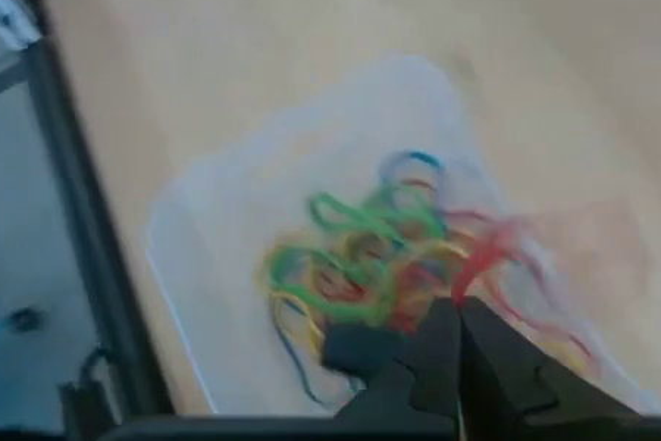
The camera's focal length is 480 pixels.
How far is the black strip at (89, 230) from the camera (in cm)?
26.9
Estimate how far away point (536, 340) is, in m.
0.235
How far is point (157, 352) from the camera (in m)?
0.265
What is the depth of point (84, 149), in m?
0.304
